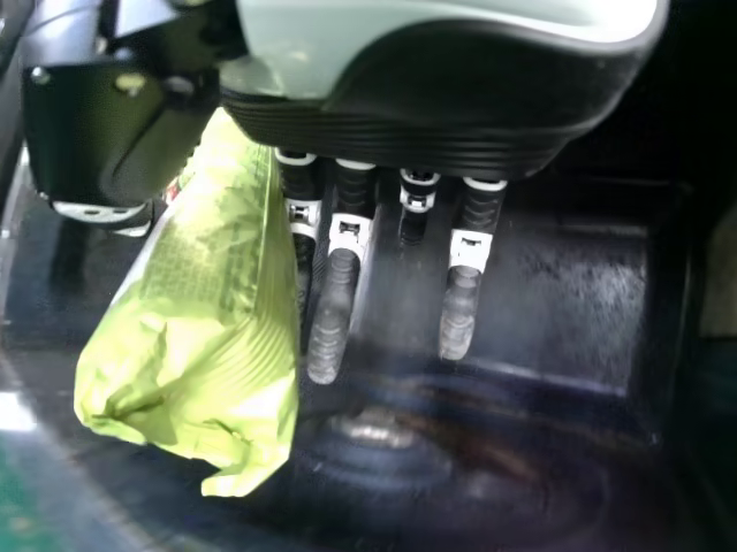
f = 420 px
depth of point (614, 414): 0.278 m
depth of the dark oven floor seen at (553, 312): 0.332 m
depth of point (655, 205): 0.289 m
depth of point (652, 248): 0.297 m
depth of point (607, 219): 0.316 m
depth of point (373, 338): 0.381 m
